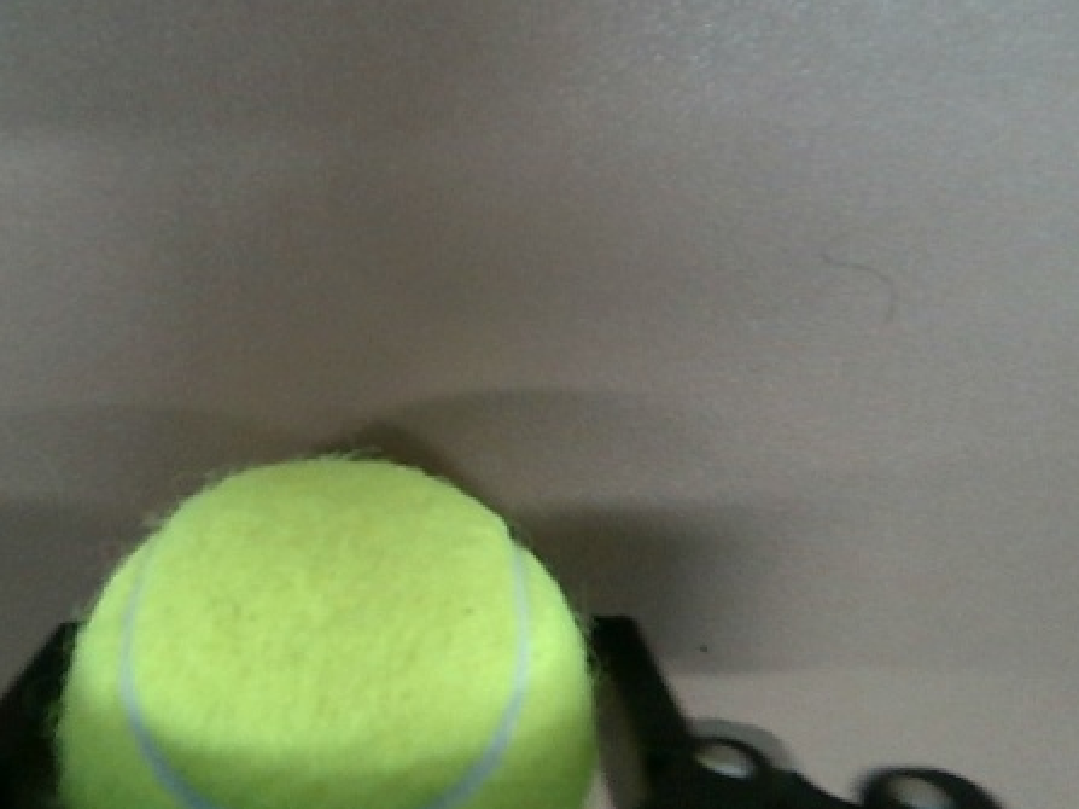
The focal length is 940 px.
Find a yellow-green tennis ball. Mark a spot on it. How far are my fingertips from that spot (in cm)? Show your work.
Where the fingertips would meet: pixel (350, 648), depth ≈ 16.4 cm
Yellow-green tennis ball: pixel (327, 689), depth ≈ 10.7 cm
Ahead = object depth - fingertip depth = 10.7 - 16.4 = -5.7 cm
Right of the fingertips ≈ 0.1 cm
Down from the fingertips ≈ -1.6 cm
Straight-line distance = sqrt(ahead^2 + right^2 + down^2) = sqrt((-5.7)^2 + 0.1^2 + (-1.6)^2) = 5.9 cm
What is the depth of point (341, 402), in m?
0.144
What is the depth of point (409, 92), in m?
0.128
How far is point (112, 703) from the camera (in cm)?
11.1
